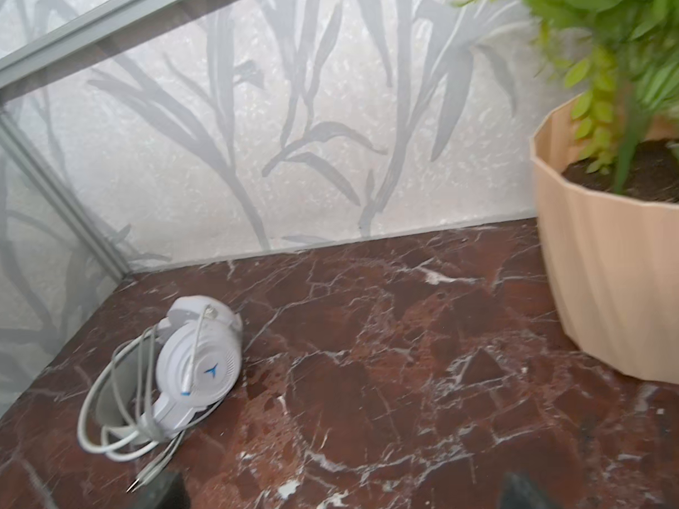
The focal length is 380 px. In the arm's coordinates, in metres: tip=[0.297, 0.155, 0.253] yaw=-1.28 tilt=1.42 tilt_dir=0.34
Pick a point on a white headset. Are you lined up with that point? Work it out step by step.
White headset: at (196, 365)
Where the gripper would land, going straight down: below the image
Offset right in the image ≈ -0.218 m
Offset up in the image ≈ 0.237 m
Image right, in the arm's axes = (cos(yaw), sin(yaw)) = (cos(-1.28), sin(-1.28)) = (0.287, -0.958)
Image up, in the arm's axes = (-sin(yaw), cos(yaw)) = (0.958, 0.287)
Move = offset right × image right + offset up × image up = -0.218 × (0.287, -0.958) + 0.237 × (0.958, 0.287) = (0.164, 0.277) m
New position = tip + move = (0.297, 0.155) + (0.164, 0.277) = (0.461, 0.432) m
Distance to move = √(0.164² + 0.277²) = 0.322 m
Lined up (within 0.02 m)? 0.322 ≥ 0.02, so no
